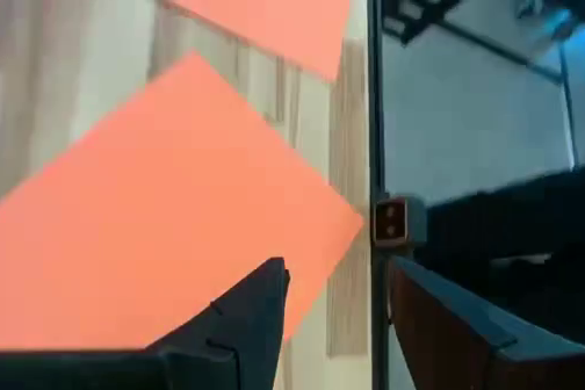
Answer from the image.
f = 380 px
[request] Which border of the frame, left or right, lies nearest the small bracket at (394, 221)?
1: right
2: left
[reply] 1
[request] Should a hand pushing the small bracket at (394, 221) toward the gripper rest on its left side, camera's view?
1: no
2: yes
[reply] 1
